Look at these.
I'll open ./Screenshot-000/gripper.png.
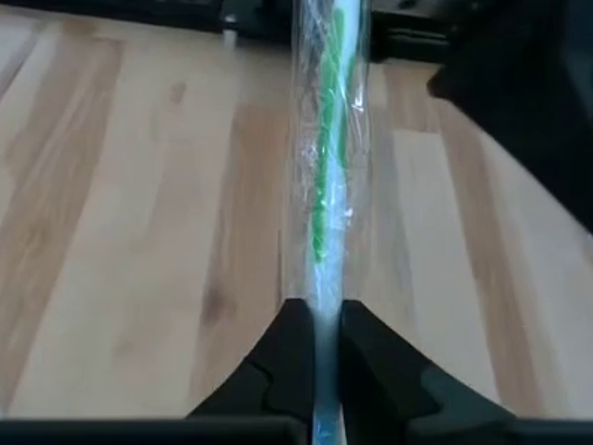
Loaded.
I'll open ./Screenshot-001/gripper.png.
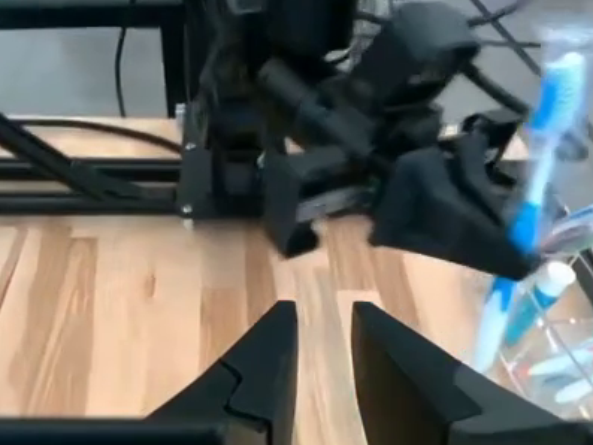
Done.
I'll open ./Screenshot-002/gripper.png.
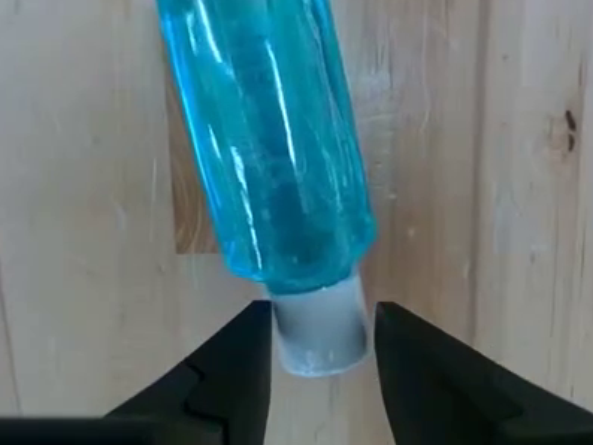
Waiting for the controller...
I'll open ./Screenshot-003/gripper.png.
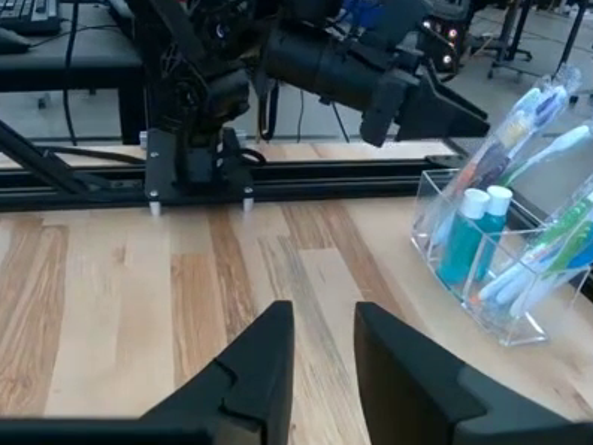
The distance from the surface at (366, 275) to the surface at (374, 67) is 7.7 inches.
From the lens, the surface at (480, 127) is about 16.6 inches away.
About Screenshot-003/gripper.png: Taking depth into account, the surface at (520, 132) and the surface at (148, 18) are 15.0 inches apart.
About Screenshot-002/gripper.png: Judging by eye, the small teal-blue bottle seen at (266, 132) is 3.8 inches from the camera.
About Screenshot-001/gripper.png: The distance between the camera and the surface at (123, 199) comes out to 20.0 inches.
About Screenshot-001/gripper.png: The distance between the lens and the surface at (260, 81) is 12.7 inches.
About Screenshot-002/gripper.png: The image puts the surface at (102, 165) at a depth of 4.5 inches.
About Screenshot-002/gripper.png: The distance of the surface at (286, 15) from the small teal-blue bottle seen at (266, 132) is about 0.9 inches.
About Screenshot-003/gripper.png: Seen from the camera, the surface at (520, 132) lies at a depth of 18.3 inches.
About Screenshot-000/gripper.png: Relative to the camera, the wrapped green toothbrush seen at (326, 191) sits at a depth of 4.2 inches.
